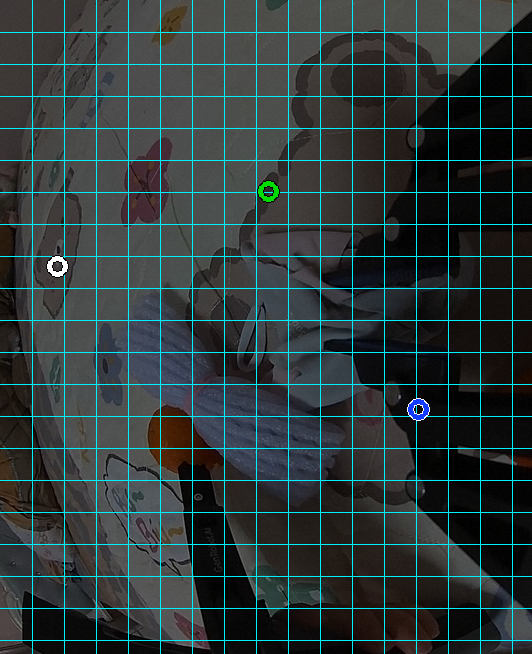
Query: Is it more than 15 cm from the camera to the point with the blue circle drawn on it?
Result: no
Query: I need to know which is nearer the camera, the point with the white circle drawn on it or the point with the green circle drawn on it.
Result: Looking at the point with the white circle drawn on it and the point with the green circle drawn on it, the camera sits closer to the point with the green circle drawn on it.
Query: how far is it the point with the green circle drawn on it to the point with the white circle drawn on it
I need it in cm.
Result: In the real scene, the point with the green circle drawn on it and the point with the white circle drawn on it are separated by 38.7 cm, point to point.
